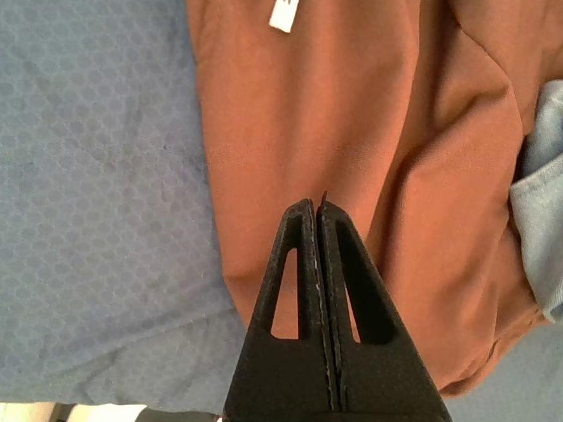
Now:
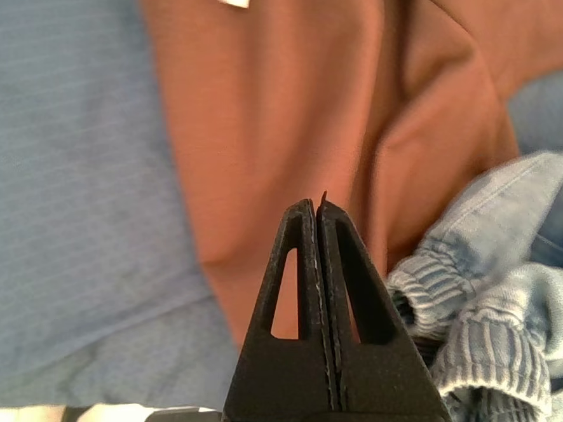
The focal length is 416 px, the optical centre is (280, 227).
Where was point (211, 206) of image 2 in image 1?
[240, 223]
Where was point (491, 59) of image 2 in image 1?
[520, 96]
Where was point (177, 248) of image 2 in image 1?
[203, 262]
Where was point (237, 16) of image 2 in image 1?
[279, 39]
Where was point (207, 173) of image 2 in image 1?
[239, 191]
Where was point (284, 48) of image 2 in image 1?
[325, 74]
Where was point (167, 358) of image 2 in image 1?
[182, 365]
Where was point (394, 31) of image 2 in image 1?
[430, 63]
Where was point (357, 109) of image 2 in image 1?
[390, 140]
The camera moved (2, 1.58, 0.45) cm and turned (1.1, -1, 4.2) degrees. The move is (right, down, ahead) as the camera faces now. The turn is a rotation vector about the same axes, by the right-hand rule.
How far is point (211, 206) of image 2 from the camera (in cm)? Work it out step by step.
Same point in image 1: (240, 223)
Lens distortion: small
Without the rotation = (240, 223) rotated by (-1.1, 1, -4.2) degrees = (247, 234)
Parallax in x = 247 - 211 = 36 px
Pixels from centre = 247 - 280 = -33 px
Depth = (focal length · move right - pixels from centre · move ahead) / parallax = (416 · 2 - (-33) · 0.45) / 36 = (832 - (-14.85)) / 36 = 846.85 / 36 = 23.5 cm
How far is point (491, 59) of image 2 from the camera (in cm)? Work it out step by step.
Same point in image 1: (520, 96)
Lens distortion: small
Without the rotation = (520, 96) rotated by (-1.1, 1, -4.2) degrees = (518, 86)
Parallax in x = 518 - 491 = 27 px
Pixels from centre = 518 - 280 = 238 px
Depth = (focal length · move right - pixels from centre · move ahead) / parallax = (416 · 2 - 238 · 0.45) / 27 = (832 - 107.1) / 27 = 724.9 / 27 = 26.8 cm
